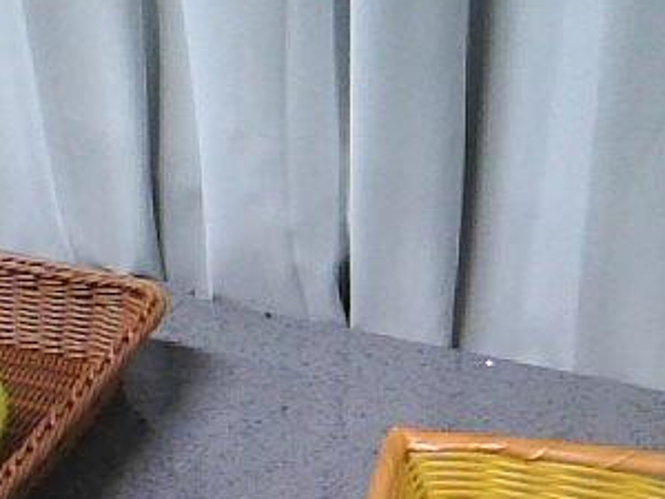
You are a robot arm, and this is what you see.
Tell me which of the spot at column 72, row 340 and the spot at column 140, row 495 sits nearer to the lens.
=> the spot at column 140, row 495
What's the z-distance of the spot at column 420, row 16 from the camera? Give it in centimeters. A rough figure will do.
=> 67 cm
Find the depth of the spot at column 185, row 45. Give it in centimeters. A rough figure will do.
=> 76 cm
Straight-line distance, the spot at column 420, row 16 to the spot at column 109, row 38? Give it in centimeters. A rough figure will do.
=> 23 cm
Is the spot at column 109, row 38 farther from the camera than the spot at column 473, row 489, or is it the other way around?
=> the spot at column 109, row 38
